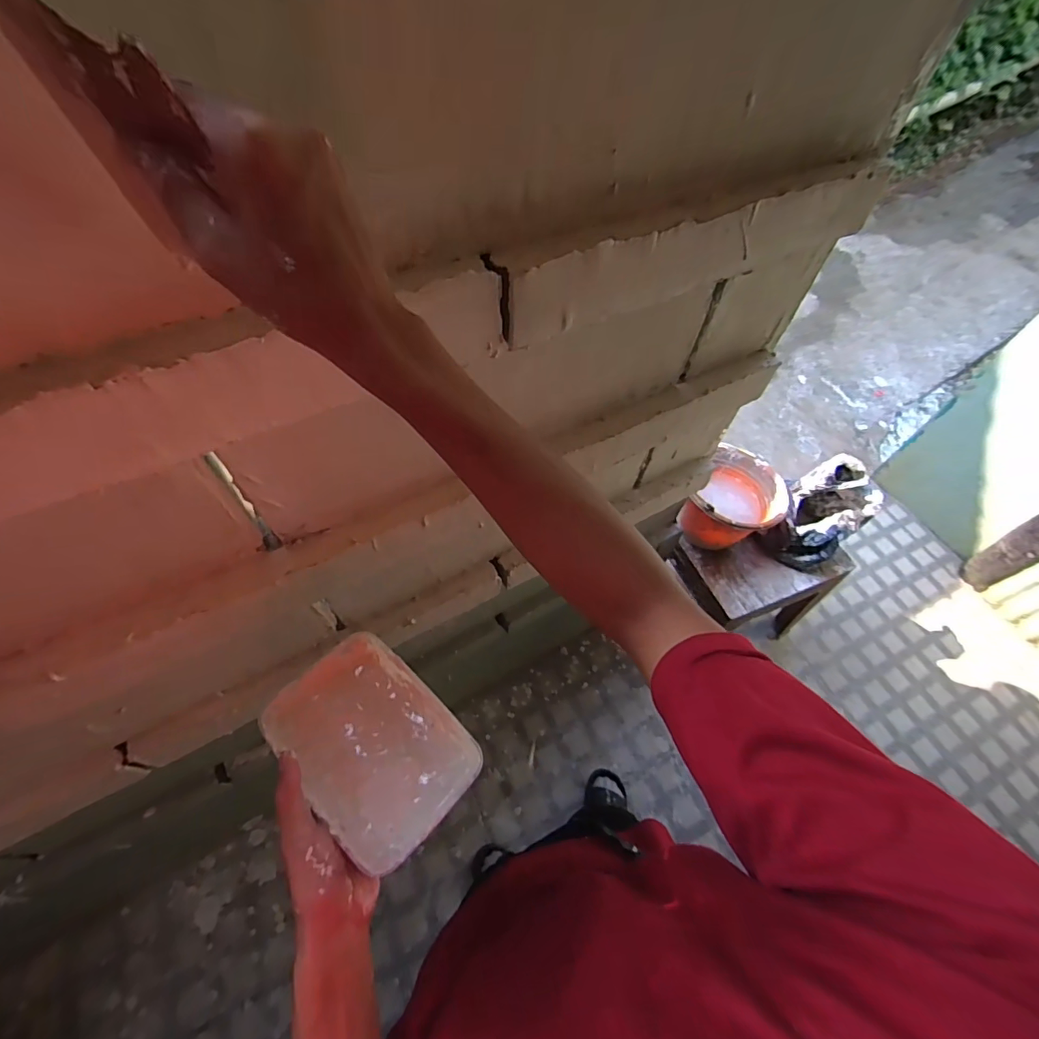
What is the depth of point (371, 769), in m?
0.377
